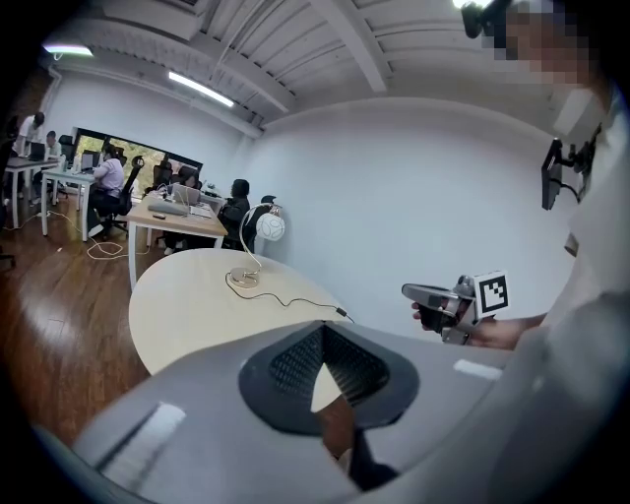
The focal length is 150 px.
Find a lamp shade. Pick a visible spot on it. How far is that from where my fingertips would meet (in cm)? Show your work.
Where the fingertips would meet: at (327, 318), depth ~ 11.0 cm
Lamp shade: at (270, 226), depth ~ 59.1 cm
Ahead = object depth - fingertip depth = 59.1 - 11.0 = 48.1 cm
Right of the fingertips ~ -20.2 cm
Down from the fingertips ~ -14.8 cm
Distance = sqrt(ahead**2 + right**2 + down**2) = sqrt(48.1**2 + (-20.2)**2 + (-14.8)**2) = 54.2 cm
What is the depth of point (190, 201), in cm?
129.5
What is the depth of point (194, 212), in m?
1.162
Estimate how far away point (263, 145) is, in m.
2.476
